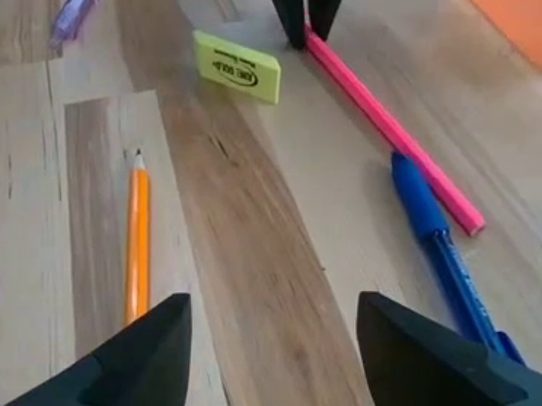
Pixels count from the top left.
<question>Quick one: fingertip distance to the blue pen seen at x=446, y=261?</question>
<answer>8.5 cm.</answer>
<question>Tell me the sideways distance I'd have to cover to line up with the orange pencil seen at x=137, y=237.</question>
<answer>4.7 cm left.</answer>
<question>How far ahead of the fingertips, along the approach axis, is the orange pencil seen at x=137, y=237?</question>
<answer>6.7 cm.</answer>
